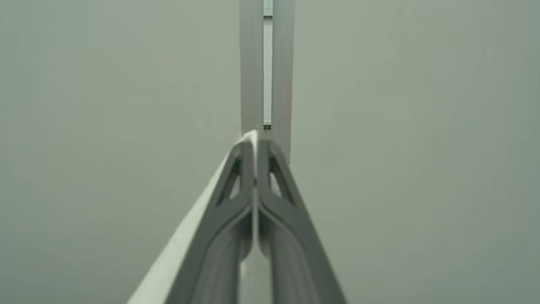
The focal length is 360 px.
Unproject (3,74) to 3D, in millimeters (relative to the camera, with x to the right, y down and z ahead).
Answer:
(-478, -137, 600)

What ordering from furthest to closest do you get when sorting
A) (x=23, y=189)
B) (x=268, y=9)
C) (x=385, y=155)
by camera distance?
1. (x=23, y=189)
2. (x=385, y=155)
3. (x=268, y=9)

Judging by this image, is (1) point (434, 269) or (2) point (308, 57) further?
(1) point (434, 269)

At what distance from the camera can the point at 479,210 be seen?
24.99 inches

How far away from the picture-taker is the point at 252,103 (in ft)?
1.963

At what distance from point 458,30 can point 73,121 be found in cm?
65.1

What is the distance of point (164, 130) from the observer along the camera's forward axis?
2.042ft

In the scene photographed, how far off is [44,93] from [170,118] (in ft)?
0.766

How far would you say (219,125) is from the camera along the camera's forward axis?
61.4cm

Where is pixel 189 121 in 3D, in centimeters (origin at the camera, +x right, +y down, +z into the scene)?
(-13.9, -5.2, 61.4)

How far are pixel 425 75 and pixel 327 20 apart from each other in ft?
0.566

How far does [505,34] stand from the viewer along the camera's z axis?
534mm

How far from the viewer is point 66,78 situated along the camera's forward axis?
0.597 m

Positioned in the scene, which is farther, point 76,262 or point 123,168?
point 76,262

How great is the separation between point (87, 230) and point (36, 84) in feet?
0.971

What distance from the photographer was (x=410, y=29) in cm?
54.0

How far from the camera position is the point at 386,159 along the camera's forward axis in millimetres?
616

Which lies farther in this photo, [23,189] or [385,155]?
[23,189]

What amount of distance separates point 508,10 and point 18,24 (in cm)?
77.2

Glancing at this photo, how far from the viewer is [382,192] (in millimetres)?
636

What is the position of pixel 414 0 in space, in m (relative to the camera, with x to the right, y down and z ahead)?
(0.210, -0.222, 0.525)

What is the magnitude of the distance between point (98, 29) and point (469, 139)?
24.64 inches

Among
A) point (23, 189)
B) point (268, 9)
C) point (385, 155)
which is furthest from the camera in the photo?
point (23, 189)
